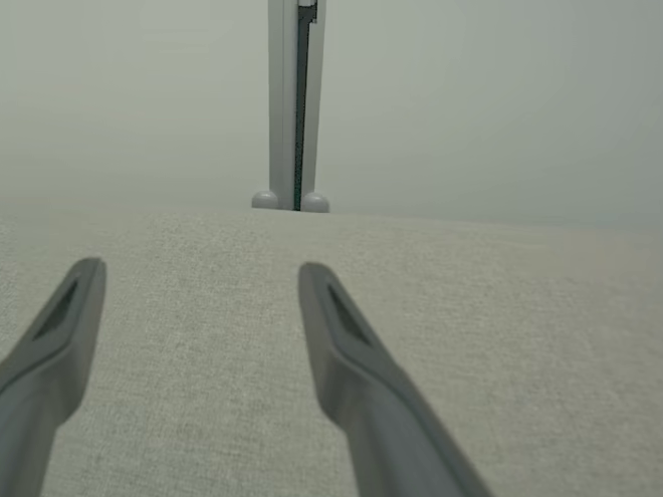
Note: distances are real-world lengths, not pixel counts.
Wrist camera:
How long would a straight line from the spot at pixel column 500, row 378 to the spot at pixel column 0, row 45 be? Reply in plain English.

Close to 732 mm.

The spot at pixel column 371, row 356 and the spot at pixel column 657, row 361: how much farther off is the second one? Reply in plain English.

Roughly 203 mm.

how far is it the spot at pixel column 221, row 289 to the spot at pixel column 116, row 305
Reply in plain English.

It comes to 66 mm.

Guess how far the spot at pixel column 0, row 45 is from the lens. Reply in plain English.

Its depth is about 604 mm.

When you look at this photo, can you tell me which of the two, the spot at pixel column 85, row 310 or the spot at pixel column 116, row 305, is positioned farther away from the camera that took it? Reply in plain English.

Probably the spot at pixel column 116, row 305.

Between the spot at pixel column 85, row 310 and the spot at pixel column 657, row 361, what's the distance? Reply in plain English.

It comes to 295 mm.

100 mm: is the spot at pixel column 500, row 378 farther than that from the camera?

yep

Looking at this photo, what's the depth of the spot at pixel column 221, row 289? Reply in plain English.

I'd estimate 303 mm.

